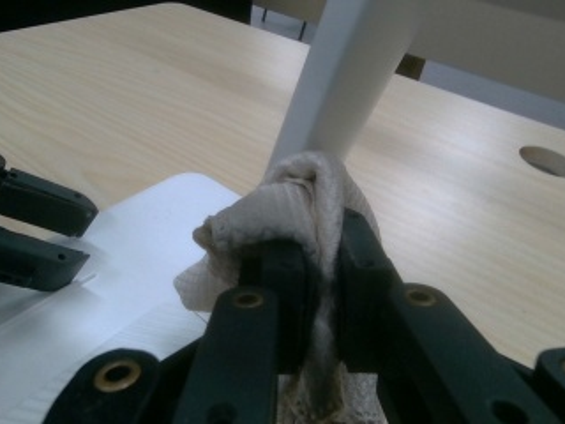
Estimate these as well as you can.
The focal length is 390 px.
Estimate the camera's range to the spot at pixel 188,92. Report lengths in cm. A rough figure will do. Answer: ~36 centimeters
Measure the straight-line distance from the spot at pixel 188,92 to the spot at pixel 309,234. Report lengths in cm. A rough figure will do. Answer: ~32 centimeters
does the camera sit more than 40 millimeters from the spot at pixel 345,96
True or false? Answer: true
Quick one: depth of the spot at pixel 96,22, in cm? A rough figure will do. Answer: ~48 centimeters
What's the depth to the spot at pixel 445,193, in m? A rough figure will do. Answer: ~0.29 meters
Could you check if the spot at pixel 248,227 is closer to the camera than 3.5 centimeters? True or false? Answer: false
